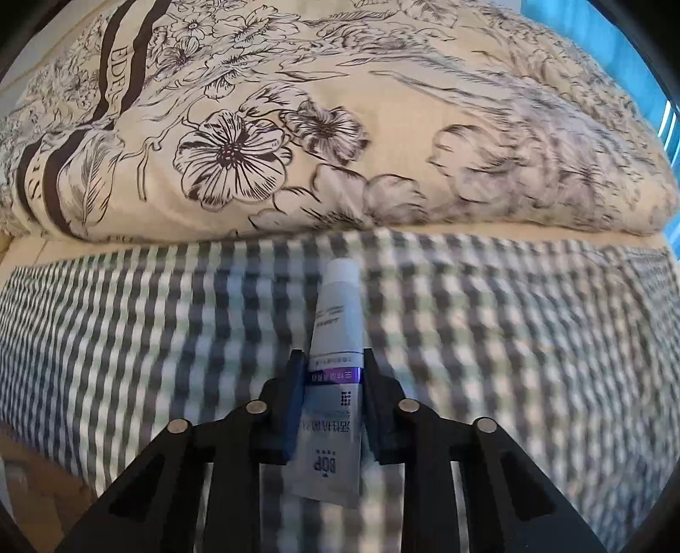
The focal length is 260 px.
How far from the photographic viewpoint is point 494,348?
0.117m

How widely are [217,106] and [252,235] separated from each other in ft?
0.319

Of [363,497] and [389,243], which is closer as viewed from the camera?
[363,497]

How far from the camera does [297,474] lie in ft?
0.285

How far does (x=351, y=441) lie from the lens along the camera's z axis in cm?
8.5

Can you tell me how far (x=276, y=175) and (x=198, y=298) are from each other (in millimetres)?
84

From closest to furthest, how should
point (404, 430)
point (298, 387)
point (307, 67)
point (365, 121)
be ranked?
point (404, 430), point (298, 387), point (365, 121), point (307, 67)

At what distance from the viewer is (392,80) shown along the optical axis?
124mm

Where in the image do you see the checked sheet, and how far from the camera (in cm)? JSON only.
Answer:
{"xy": [128, 332], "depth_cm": 13.2}

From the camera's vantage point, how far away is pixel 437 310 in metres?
0.129

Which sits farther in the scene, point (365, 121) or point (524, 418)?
point (365, 121)

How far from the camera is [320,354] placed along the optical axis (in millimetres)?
107

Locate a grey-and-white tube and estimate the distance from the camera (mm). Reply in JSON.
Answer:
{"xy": [336, 340], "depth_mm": 107}

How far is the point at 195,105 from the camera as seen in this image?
0.138 meters

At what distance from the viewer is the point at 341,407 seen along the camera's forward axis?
0.092 metres

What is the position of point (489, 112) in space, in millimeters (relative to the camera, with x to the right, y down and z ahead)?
(104, -117, 117)

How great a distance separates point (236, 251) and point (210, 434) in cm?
11.6

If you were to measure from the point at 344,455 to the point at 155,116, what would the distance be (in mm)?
257

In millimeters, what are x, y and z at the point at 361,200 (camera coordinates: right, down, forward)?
(17, -51, 140)
